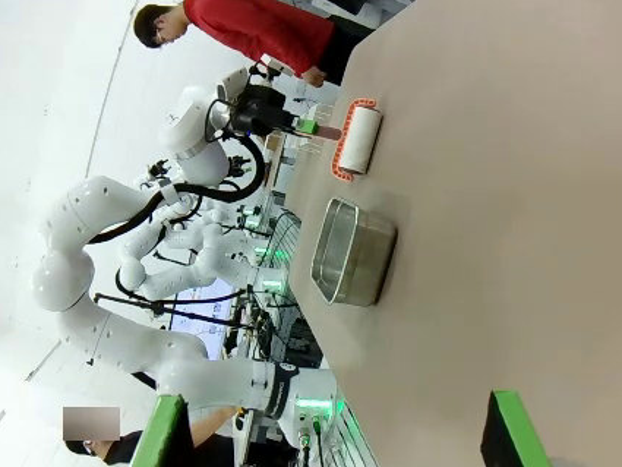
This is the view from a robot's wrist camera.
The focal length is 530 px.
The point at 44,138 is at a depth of 4.05 m.
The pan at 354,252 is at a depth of 0.61 m.
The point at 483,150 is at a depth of 0.47 m.
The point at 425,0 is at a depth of 0.76 m.
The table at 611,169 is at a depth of 0.30 m.
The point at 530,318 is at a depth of 0.34 m.
